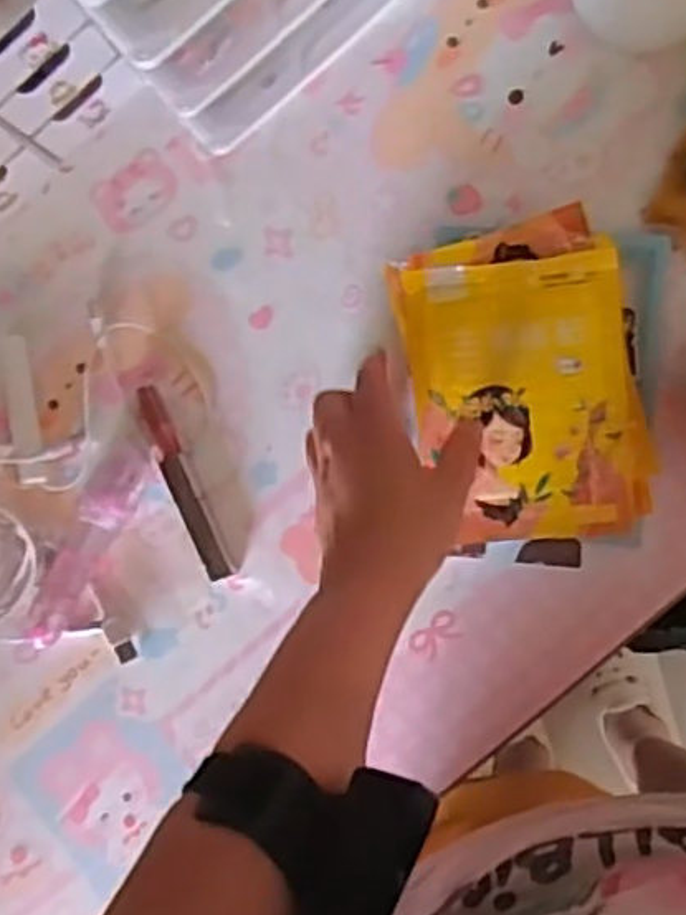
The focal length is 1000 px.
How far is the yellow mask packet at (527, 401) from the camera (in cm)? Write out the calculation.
Edges: (503, 260), (549, 541)
Physical size: about 16.2 cm
Apparent size = sqrt((549 - 503)^2 + (541 - 260)^2) = 285 px
Distance = focal length * physical size / apparent size = 1000 * 16.2 / 285 = 56.8 cm
